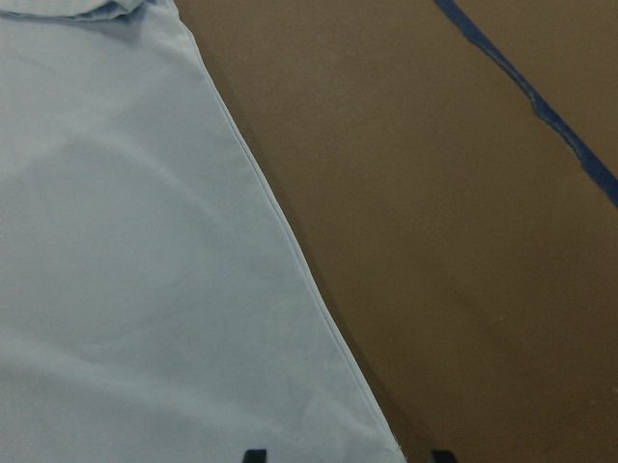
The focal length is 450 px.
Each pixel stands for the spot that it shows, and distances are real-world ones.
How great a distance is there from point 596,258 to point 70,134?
337 millimetres

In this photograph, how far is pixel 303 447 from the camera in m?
0.223

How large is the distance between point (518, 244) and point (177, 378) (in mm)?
197

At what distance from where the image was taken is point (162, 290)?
0.264 m

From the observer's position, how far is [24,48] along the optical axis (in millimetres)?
353

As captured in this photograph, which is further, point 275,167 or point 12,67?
point 12,67

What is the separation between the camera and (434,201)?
0.250m

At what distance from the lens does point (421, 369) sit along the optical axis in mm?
224

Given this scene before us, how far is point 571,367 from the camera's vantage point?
21.2 centimetres

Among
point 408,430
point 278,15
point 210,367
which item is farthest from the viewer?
point 278,15

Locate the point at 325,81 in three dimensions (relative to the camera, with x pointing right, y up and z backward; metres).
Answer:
(0.010, 0.096, -0.289)

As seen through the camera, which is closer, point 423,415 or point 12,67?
point 423,415

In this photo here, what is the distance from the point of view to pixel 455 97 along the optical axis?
26.7cm

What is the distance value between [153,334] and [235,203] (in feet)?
0.295

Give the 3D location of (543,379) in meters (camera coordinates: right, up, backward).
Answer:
(0.111, -0.071, -0.213)

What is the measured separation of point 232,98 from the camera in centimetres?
30.0

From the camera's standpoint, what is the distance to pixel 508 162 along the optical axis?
0.249 meters

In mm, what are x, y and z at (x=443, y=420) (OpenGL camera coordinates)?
(64, -92, -216)

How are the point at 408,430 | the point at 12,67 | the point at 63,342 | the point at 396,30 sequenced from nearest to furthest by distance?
1. the point at 408,430
2. the point at 63,342
3. the point at 396,30
4. the point at 12,67

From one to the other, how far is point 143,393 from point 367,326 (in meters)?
0.129

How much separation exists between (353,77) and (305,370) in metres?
0.181

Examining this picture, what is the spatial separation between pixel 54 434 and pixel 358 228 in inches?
8.14
